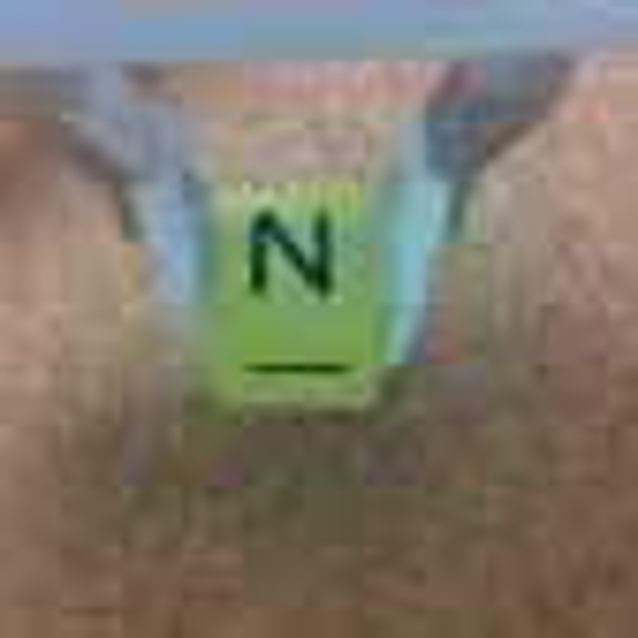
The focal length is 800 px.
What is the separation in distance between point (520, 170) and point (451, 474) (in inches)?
3.95

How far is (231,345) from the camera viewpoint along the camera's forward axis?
16.7 centimetres

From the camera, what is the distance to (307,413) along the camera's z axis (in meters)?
0.209

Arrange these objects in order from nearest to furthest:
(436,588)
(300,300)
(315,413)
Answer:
(300,300) < (436,588) < (315,413)

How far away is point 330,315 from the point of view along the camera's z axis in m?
0.162

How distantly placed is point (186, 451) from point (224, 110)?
120 millimetres

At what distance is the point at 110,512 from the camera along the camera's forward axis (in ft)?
0.650

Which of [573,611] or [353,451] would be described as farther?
[353,451]

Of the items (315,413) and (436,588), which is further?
(315,413)

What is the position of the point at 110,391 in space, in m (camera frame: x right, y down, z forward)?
(-0.058, 0.019, 0.215)

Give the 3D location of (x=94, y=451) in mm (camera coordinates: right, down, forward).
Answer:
(-60, 34, 207)

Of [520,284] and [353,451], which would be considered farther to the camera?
[520,284]

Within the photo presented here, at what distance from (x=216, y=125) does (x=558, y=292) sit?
0.122 metres

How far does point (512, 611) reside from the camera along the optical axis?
7.14 inches

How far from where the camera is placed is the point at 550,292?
0.223 m

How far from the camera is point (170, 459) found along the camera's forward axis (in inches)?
8.05

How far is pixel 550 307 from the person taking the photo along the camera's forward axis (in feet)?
0.722

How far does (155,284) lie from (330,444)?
71 millimetres

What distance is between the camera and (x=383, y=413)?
207 mm

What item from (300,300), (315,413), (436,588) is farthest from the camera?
(315,413)

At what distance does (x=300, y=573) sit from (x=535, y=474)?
0.204 ft

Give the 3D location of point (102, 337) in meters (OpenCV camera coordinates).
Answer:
(-0.063, 0.005, 0.224)

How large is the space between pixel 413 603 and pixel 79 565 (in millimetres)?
79
